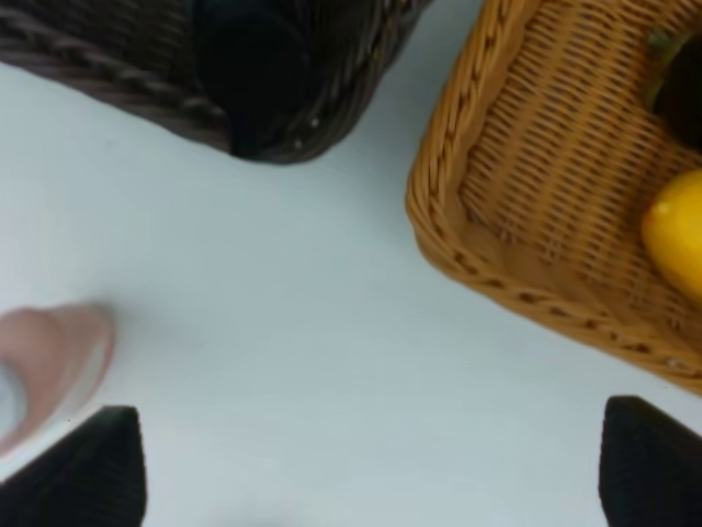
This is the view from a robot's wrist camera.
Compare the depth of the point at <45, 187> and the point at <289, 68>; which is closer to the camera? The point at <289, 68>
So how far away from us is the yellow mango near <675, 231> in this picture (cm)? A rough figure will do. 29 cm
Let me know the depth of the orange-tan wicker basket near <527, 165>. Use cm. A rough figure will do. 32 cm
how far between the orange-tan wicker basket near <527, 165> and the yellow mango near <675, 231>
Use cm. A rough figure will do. 7 cm
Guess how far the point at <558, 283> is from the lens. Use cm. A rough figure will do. 29 cm
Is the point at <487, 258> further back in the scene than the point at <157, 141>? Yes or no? No
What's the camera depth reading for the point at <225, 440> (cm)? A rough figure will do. 32 cm
